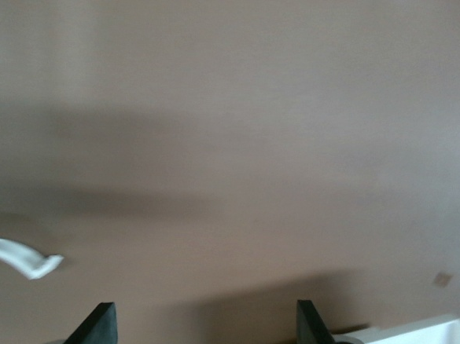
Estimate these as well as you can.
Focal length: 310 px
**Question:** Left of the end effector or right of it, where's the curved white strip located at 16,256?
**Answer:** Left.

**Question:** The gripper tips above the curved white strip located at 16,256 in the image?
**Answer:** No.

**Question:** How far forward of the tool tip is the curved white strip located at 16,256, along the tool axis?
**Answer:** 18.0 centimeters.

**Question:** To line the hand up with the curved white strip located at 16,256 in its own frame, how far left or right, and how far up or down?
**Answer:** 23.2 centimeters to the left, then 2.8 centimeters down.

